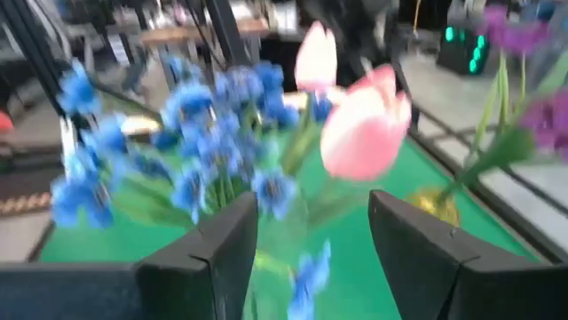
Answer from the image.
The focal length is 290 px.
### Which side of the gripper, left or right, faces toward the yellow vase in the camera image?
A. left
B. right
B.

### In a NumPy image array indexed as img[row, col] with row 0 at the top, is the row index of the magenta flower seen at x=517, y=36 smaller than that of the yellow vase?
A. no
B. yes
B.

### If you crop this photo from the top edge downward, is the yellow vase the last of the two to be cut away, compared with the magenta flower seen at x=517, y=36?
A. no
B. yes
B.

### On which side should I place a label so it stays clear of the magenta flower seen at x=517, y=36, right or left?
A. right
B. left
B.

